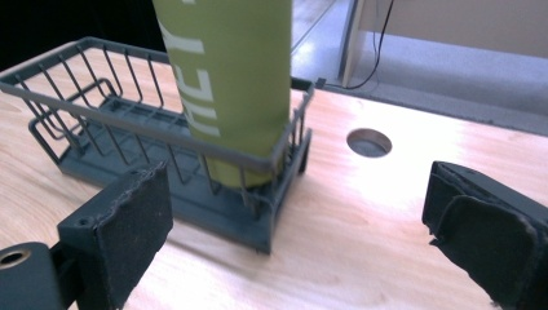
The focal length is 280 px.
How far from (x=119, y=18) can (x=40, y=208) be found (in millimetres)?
1229

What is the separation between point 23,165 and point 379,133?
1.270ft

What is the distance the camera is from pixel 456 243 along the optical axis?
7.6 cm

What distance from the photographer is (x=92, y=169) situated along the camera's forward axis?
0.873ft

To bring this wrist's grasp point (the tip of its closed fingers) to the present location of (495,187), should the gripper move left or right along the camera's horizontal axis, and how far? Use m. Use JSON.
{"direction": "right", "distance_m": 0.047}

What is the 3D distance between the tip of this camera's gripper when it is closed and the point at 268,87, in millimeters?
57

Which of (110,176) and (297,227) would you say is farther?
(110,176)

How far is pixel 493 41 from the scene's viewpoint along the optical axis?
1.22 meters

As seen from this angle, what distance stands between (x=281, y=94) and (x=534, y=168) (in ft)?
0.95

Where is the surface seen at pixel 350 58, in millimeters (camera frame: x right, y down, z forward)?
(423, -525, 1533)

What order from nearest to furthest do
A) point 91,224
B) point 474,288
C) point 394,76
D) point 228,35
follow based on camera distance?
point 91,224 < point 228,35 < point 474,288 < point 394,76

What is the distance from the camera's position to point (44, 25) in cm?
100.7

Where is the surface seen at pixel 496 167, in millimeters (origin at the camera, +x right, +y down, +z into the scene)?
(228, 13, 284)

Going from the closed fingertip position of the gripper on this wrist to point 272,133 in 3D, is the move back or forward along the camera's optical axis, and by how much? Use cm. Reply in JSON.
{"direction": "forward", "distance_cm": 5.7}

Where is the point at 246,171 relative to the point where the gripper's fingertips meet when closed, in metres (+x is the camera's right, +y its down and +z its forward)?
(-0.027, 0.004, 0.073)

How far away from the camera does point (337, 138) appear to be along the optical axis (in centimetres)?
31.7

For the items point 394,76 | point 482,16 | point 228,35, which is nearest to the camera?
point 228,35

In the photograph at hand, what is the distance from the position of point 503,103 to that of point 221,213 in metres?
1.81

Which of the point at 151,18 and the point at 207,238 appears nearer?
the point at 207,238

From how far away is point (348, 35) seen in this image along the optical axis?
1.46 meters

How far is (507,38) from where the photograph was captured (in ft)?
3.93

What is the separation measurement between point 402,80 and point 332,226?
65.29 inches

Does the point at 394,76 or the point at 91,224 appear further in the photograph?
the point at 394,76

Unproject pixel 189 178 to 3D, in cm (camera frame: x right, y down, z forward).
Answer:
(-7.3, 2.1, 24.5)

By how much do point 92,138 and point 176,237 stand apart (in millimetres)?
117

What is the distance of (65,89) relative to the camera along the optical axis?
404 millimetres

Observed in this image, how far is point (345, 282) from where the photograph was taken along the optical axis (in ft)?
0.67
